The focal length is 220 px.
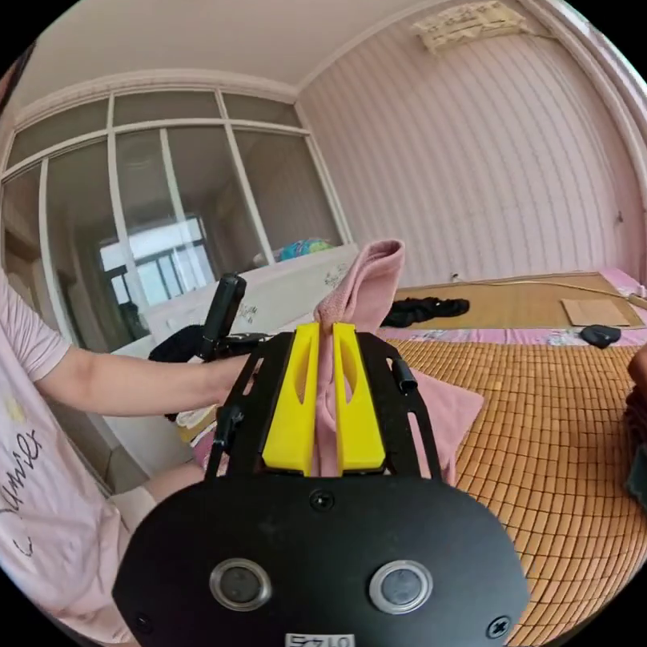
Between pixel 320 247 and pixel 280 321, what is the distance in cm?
87.7

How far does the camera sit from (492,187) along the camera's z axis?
1.170 m

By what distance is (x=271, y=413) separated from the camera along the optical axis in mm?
72

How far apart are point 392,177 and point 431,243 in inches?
26.67

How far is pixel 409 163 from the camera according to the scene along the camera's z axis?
1511 millimetres

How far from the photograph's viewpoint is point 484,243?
1.380 meters

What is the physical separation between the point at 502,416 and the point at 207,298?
4.969 ft

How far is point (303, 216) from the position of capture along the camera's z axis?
214.3 cm

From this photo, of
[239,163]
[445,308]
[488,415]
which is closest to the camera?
[488,415]

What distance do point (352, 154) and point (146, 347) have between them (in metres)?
2.340

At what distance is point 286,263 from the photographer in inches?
66.56

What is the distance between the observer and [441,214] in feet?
5.020

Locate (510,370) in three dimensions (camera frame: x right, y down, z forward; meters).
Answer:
(0.568, 0.142, 0.531)

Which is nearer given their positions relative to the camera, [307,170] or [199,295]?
[199,295]

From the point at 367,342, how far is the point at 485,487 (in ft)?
1.452

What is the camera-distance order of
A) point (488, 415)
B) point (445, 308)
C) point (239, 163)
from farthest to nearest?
point (239, 163) > point (445, 308) > point (488, 415)

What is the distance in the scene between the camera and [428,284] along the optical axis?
1828 mm

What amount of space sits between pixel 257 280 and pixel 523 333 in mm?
1552

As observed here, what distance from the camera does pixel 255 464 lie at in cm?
5.6

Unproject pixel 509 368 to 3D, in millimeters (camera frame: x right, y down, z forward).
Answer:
(573, 139, 541)

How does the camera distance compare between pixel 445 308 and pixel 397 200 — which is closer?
pixel 445 308

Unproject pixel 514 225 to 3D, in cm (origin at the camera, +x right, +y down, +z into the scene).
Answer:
(137.6, -70.4, 116.7)

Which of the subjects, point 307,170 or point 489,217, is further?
point 307,170
